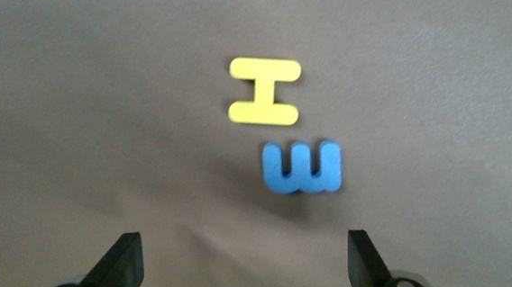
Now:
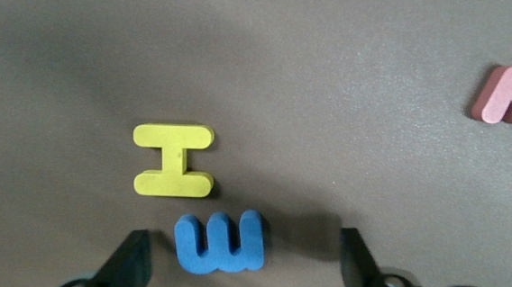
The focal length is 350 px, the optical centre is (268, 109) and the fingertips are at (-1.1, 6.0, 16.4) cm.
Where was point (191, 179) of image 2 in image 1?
[279, 109]
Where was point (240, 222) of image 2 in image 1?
[321, 150]
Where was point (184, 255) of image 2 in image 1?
[270, 177]
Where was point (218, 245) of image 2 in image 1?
[300, 169]
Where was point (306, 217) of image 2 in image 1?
[379, 146]
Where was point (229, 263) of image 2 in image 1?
[309, 185]
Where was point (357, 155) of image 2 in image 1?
[428, 91]
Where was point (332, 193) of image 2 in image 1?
[403, 127]
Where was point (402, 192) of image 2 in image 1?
[467, 127]
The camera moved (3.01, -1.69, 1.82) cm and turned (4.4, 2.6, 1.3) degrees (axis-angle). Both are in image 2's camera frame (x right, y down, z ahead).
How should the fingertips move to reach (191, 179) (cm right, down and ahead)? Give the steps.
Match in image 1: (279, 109)
Lens distortion: small
Corrected for the turn = (279, 109) rotated by (-4.4, -2.6, -1.3) degrees = (263, 136)
Shift in x = 263 - 191 = 72 px
Pixels from centre = 263 - 268 = -5 px
Depth = (focal length × move right - pixels from centre × move ahead) / shift = (350 × 3.01 - (-5) × 1.82) / 72 = (1053.5 - (-9.1)) / 72 = 1062.6 / 72 = 14.8 cm
Right of the camera = (x - centre x) × depth / focal length = (191 - 268) × 14.8 / 350 = -3.3 cm
Down from the camera = (y - centre y) × depth / focal length = (179 - 109) × 14.8 / 350 = 3.0 cm
Offset = (right, down, depth) - fingertips = (-3.3, 3.0, 14.8) - (-1.1, 6.0, 16.4) = (-2.2, -3.0, -1.6) cm
Between the fingers? no
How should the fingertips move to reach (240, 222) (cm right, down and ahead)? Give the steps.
Match in image 1: (321, 150)
Lens distortion: small
Corrected for the turn = (321, 150) rotated by (-4.4, -2.6, -1.3) degrees = (307, 176)
Shift in x = 307 - 240 = 67 px
Pixels from centre = 307 - 268 = 39 px
Depth = (focal length × move right - pixels from centre × move ahead) / shift = (350 × 3.01 - 39 × 1.82) / 67 = (1053.5 - 70.98) / 67 = 982.52 / 67 = 14.7 cm
Right of the camera = (x - centre x) × depth / focal length = (240 - 268) × 14.7 / 350 = -1.2 cm
Down from the camera = (y - centre y) × depth / focal length = (222 - 109) × 14.7 / 350 = 4.7 cm
Offset = (right, down, depth) - fingertips = (-1.2, 4.7, 14.7) - (-1.1, 6.0, 16.4) = (-0.1, -1.3, -1.7) cm
Between the fingers? maybe
